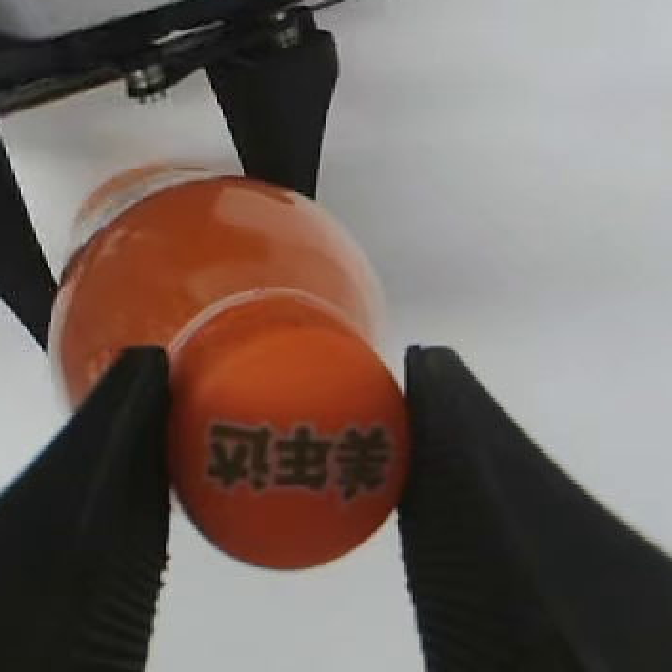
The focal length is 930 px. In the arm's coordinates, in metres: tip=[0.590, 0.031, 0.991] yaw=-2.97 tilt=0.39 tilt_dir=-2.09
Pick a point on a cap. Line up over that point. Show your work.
Cap: pixel (286, 450)
Where the gripper would land: (290, 421)
Error right in the picture: about -0.005 m
Error up in the picture: about 0.002 m
Picture right, in the arm's axes = (cos(yaw), sin(yaw)) = (cos(-2.97), sin(-2.97)) = (-0.985, -0.171)
Picture up, in the arm's axes = (-sin(yaw), cos(yaw)) = (0.171, -0.985)
Move = error right * picture right + error up * picture up = -0.005 * (-0.985, -0.171) + 0.002 * (0.171, -0.985) = (0.005, -0.001) m
Goal = tip + move = (0.590, 0.031) + (0.005, -0.001) = (0.595, 0.030) m
Distance to move = sqrt(0.005^2 + (-0.001)^2) = 0.005 m
Lined up to begin with (within 0.02 m)? 0.005 < 0.02, so yes
